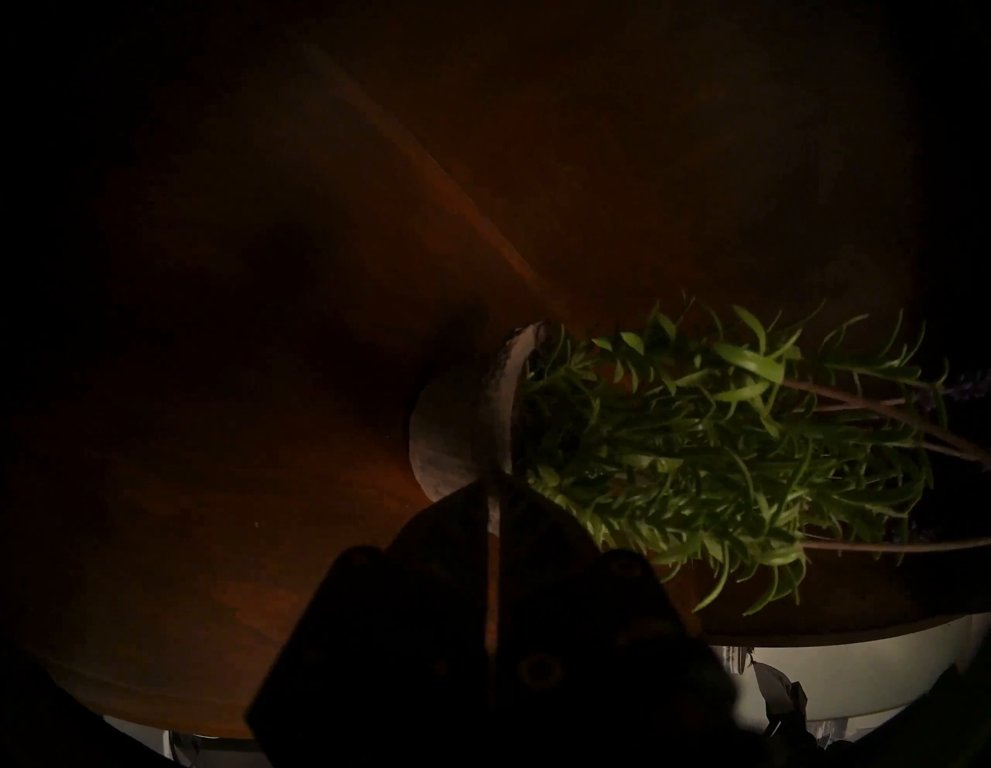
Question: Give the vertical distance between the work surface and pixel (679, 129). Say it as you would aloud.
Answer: thirteen centimetres

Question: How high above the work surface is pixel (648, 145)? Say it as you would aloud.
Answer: eleven centimetres

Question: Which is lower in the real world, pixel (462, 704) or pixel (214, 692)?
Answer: pixel (214, 692)

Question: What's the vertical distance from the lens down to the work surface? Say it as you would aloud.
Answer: fourteen centimetres

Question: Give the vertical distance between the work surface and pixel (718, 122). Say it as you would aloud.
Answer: fifteen centimetres

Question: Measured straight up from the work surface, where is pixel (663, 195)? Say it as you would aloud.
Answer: eleven centimetres

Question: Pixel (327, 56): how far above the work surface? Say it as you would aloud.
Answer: zero centimetres

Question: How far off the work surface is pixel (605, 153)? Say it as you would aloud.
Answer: nine centimetres

